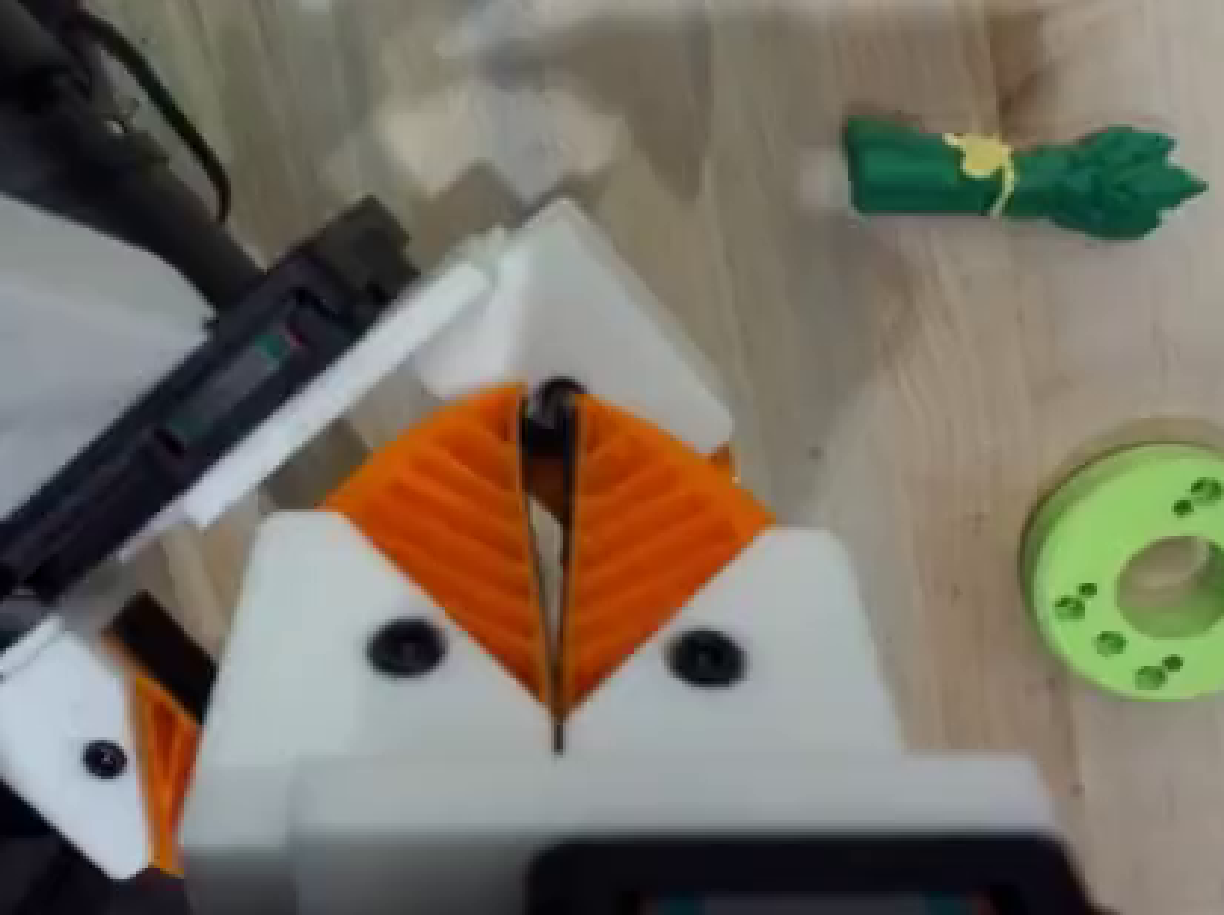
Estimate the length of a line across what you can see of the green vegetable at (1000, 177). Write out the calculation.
Actual size ≈ 10.2 cm
Opposite edges: (847, 172), (1208, 185)
Size in the image = √((1208 - 847)² + (185 - 172)²) = 361 px
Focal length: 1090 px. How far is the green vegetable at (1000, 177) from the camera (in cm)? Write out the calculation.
Depth = focal length × actual size / size in the image = 1090 × 10.2 / 361 = 30.8 cm
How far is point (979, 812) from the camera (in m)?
0.097
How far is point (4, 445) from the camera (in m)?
0.177
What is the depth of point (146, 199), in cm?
20.1
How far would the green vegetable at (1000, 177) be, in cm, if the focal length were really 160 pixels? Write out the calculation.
Depth = focal length × actual size / size in the image = 160 × 10.2 / 361 = 4.5 cm
